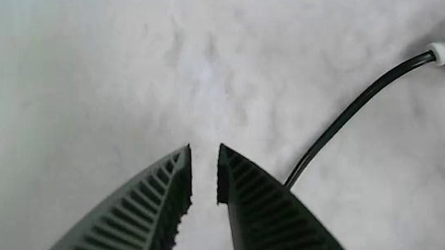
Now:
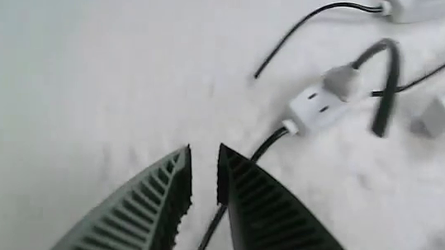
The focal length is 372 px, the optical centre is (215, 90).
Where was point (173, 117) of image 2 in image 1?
[268, 13]
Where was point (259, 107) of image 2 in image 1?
[394, 20]
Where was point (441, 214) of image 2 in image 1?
out of view
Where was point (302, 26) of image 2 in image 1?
out of view
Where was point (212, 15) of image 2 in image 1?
out of view
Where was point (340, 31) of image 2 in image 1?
out of view
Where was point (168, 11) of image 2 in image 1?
out of view
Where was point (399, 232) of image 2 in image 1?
out of view
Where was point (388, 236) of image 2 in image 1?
out of view
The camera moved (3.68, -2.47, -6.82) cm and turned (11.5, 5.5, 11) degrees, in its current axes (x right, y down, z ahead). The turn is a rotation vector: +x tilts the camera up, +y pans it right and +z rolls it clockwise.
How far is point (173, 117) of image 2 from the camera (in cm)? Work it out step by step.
Match in image 1: (268, 13)
Lens distortion: small
With the camera's turn undone = (268, 13) rotated by (-11.5, -5.5, -11) degrees = (223, 84)
Parallax in x = 223 - 173 = 50 px
Pixels from centre = 223 - 215 = 8 px
Depth = (focal length · move right - pixels from centre · move ahead) / parallax = (372 · 3.68 - 8 · (-6.82)) / 50 = (1368.96 - (-54.56)) / 50 = 1423.52 / 50 = 28.5 cm
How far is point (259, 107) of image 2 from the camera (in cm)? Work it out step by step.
Match in image 1: (394, 20)
Lens distortion: small
With the camera's turn undone = (394, 20) rotated by (-11.5, -5.5, -11) degrees = (340, 69)
Parallax in x = 340 - 259 = 81 px
Pixels from centre = 340 - 215 = 125 px
Depth = (focal length · move right - pixels from centre · move ahead) / parallax = (372 · 3.68 - 125 · (-6.82)) / 81 = (1368.96 - (-852.5)) / 81 = 2221.46 / 81 = 27.4 cm
